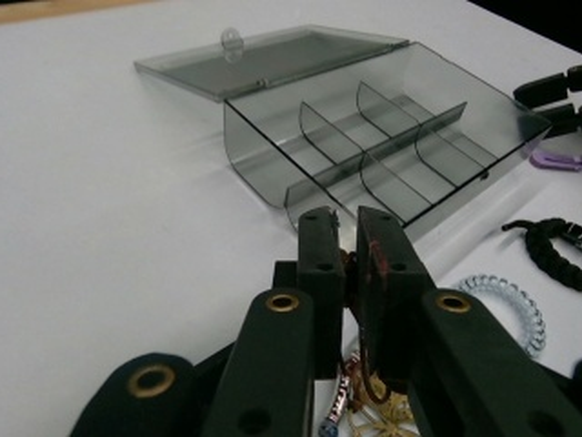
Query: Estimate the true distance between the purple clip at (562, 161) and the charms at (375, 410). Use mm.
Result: 258 millimeters or so.
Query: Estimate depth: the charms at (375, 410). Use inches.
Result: Approximately 6 inches.
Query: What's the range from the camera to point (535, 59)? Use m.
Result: Somewhere near 0.44 meters.
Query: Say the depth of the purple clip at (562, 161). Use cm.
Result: The depth is 30 centimeters.
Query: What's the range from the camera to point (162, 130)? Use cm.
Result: 27 centimeters or so.
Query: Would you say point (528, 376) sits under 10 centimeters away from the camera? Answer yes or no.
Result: yes
